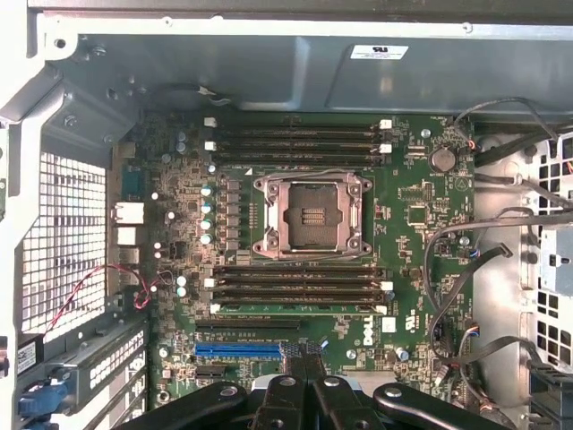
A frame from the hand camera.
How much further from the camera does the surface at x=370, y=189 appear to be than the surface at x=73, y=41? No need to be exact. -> 149 mm
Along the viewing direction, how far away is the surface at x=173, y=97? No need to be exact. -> 273 mm
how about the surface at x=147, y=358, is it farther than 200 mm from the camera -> yes
